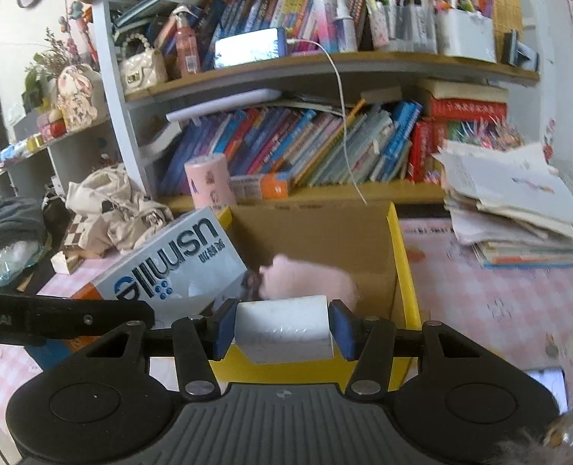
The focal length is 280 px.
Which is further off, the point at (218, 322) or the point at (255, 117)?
Of the point at (218, 322) and the point at (255, 117), the one farther from the camera is the point at (255, 117).

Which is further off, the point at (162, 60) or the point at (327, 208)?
Of the point at (162, 60) and the point at (327, 208), the one farther from the camera is the point at (162, 60).

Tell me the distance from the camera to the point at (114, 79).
Along the camera's viewing axis, the point at (114, 79) is 47.5 centimetres out.

